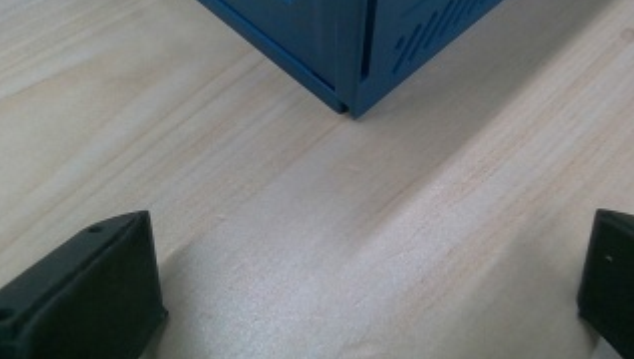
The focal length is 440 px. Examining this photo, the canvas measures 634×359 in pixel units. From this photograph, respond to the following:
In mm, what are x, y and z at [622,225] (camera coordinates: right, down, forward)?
(51, 8, 71)

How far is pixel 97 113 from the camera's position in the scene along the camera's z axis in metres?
0.12

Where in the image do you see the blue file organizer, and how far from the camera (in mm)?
(372, 27), 94 mm

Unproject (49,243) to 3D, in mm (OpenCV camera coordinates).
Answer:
(-65, 16, 104)

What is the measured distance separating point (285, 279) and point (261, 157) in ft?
0.11

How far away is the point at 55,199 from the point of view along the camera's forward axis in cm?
11.0

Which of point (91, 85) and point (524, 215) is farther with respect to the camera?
point (91, 85)

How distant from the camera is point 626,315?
0.07 m

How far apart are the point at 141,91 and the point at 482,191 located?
98mm

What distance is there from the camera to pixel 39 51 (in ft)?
0.44

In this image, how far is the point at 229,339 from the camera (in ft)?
0.30

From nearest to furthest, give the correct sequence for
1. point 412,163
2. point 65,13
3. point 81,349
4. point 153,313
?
point 81,349
point 153,313
point 412,163
point 65,13

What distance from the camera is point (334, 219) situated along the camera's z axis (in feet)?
0.35

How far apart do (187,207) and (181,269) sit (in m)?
0.02

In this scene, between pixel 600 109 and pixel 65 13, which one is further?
pixel 65 13

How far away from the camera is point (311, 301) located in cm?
9.7

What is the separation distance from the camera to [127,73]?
13.0cm
